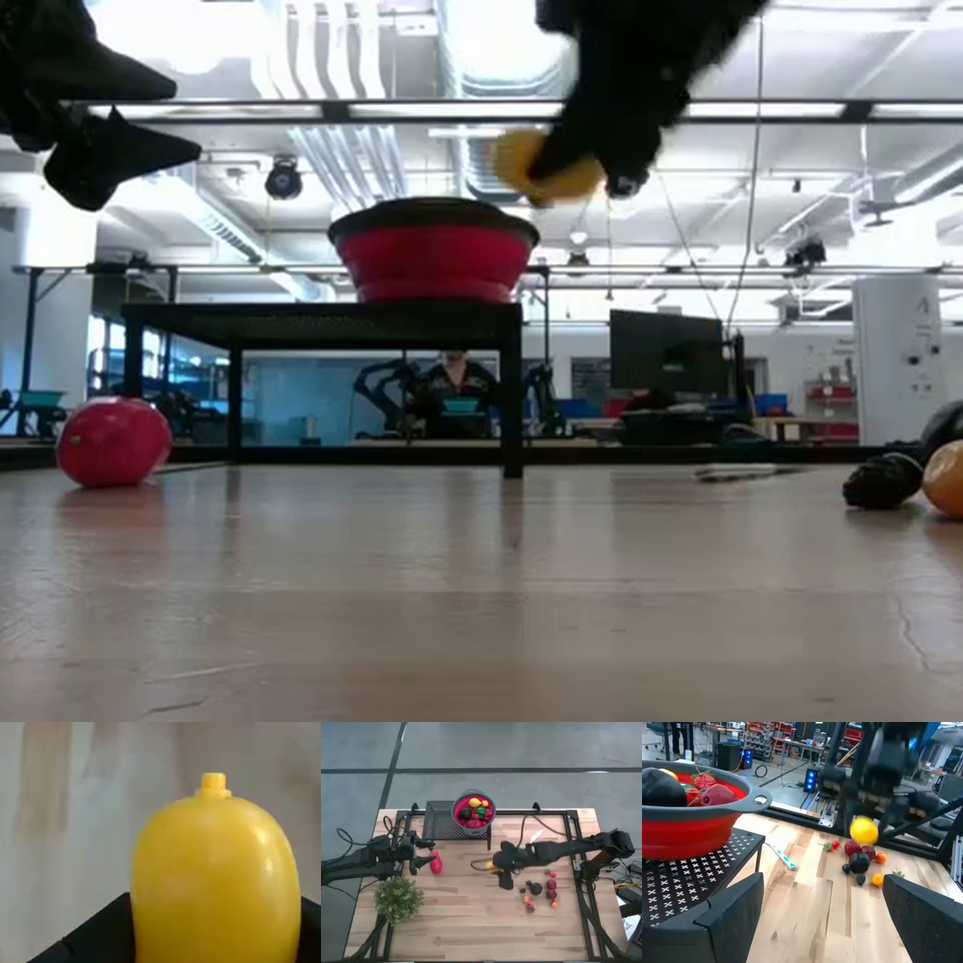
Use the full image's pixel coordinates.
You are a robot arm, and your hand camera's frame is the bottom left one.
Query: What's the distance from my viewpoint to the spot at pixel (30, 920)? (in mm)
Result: The estimated depth of the spot at pixel (30, 920) from the camera is 276 millimetres.
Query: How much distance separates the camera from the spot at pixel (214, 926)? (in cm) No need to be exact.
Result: The range from the camera to the spot at pixel (214, 926) is 8 centimetres.
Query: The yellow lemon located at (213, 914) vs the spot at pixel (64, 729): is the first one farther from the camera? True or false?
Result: false
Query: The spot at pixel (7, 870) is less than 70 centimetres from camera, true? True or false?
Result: true
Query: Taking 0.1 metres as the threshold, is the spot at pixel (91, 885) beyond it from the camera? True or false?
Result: true
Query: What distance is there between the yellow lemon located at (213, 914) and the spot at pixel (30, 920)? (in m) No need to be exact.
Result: The actual distance between the yellow lemon located at (213, 914) and the spot at pixel (30, 920) is close to 0.23 metres.
